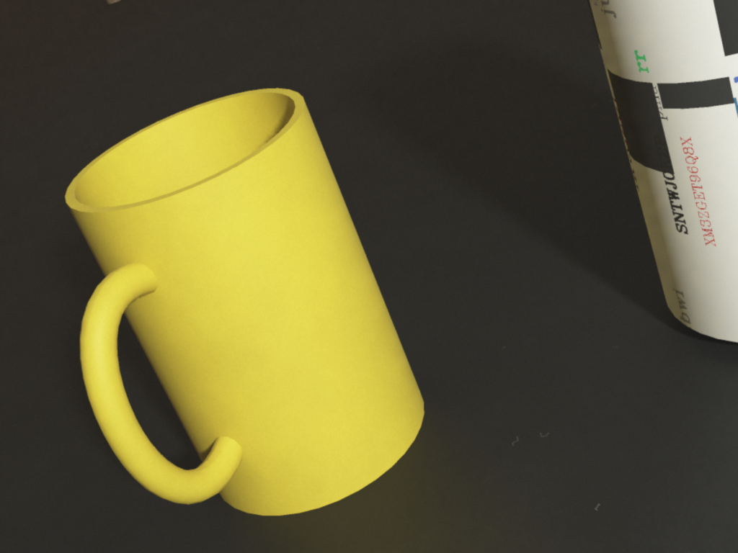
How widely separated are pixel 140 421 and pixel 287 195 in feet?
0.53

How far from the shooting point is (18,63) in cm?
118.1

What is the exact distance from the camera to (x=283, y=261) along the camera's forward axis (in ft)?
1.05

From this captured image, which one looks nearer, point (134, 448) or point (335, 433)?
point (134, 448)

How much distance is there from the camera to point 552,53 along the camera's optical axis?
2.109 ft

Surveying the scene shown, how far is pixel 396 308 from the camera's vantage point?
0.45 meters

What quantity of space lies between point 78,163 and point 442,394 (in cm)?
47.2

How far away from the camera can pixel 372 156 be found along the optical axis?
60.1 centimetres

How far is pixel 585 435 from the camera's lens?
0.34m

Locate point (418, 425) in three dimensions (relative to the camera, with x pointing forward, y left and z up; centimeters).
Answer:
(37.2, -1.6, -4.9)

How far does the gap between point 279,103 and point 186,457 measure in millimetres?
136

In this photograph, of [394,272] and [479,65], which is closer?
[394,272]

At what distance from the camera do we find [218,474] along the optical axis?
33.8 centimetres

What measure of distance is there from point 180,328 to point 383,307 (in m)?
0.07

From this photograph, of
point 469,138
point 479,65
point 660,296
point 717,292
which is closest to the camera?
point 717,292

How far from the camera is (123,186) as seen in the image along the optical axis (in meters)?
0.37

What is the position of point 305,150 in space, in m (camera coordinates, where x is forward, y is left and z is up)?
(0.326, 0.018, 0.036)
